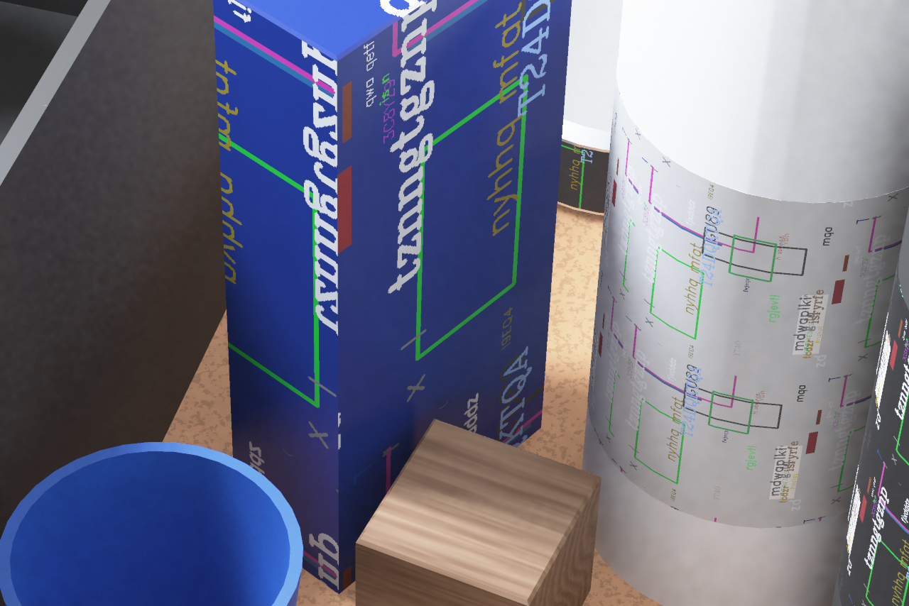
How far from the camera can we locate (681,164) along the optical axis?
0.648 metres

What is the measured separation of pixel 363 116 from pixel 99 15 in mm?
71

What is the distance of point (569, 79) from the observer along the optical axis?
33.70 inches

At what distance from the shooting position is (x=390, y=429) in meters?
0.727

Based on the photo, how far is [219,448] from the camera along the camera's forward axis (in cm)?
78.9

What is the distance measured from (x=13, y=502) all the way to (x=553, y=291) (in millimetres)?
223

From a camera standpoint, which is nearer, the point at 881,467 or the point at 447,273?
the point at 881,467

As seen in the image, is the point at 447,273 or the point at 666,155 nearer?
the point at 666,155

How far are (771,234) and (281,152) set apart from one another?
0.117 meters

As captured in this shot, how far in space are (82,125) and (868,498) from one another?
0.210 m

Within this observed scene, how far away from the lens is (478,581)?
694 mm

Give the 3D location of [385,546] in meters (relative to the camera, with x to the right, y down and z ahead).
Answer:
(-0.018, 0.062, 0.702)

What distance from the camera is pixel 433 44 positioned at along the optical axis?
0.648 meters

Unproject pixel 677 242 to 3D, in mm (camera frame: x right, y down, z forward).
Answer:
(54, -15, 663)

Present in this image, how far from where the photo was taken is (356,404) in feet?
2.315

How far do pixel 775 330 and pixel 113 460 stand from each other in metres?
0.163

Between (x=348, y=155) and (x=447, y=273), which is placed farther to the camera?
(x=447, y=273)

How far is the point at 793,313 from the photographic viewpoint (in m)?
0.665

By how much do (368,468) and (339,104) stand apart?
0.133m

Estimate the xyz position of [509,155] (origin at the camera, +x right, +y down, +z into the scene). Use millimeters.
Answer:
(14, -38, 702)

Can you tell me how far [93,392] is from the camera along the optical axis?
715mm
